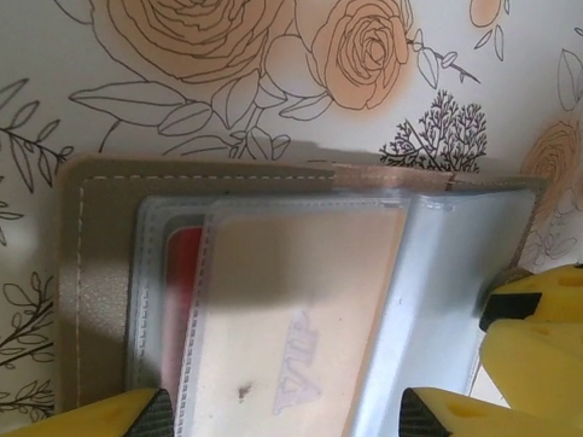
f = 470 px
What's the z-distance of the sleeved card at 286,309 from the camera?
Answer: I'd say 10.6 centimetres.
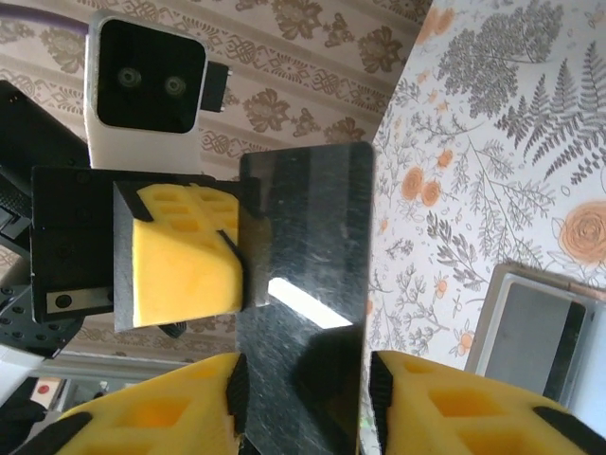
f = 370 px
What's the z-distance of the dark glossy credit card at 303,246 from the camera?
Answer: I'd say 8.5 centimetres.
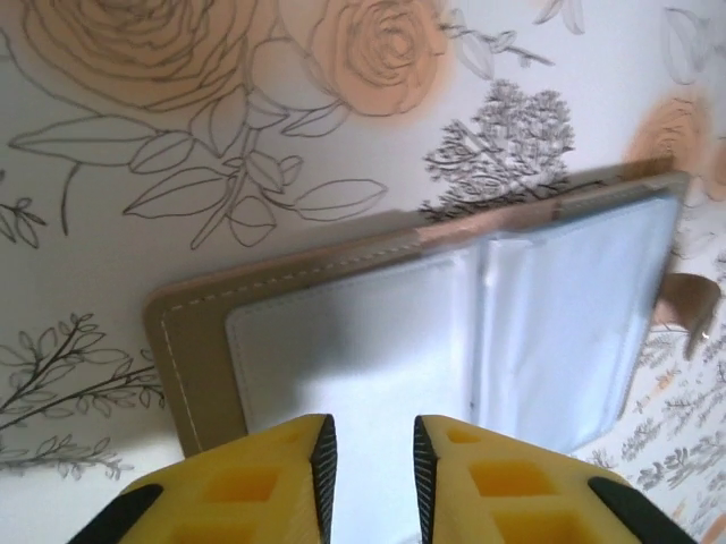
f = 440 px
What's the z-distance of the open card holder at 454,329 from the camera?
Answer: I'd say 11.4 centimetres.
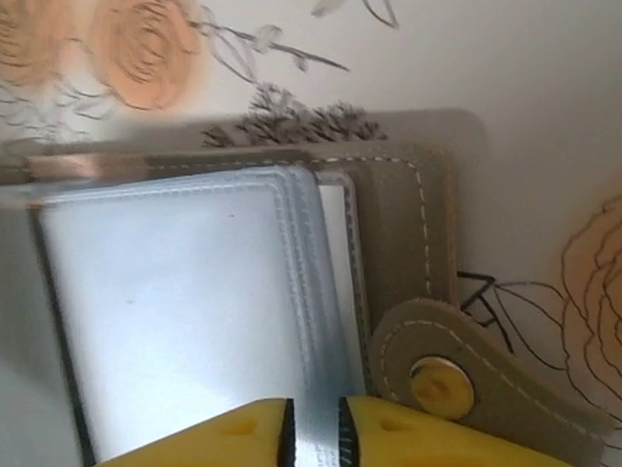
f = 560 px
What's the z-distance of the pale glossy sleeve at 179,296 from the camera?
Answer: I'd say 10.6 centimetres.
